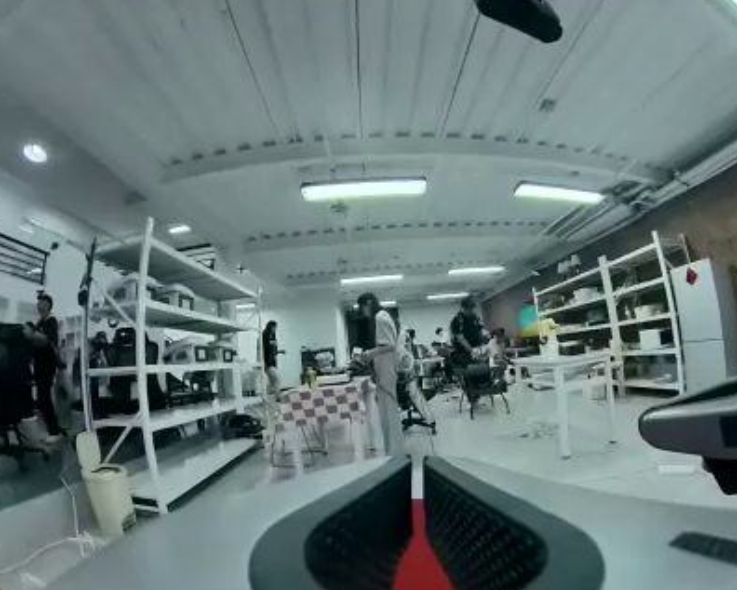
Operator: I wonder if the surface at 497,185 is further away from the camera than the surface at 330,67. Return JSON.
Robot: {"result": true}
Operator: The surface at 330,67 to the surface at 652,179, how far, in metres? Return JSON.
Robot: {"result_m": 3.79}
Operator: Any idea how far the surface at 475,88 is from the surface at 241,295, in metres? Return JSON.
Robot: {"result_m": 3.25}
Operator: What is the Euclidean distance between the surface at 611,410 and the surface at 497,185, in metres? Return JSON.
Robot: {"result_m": 2.89}
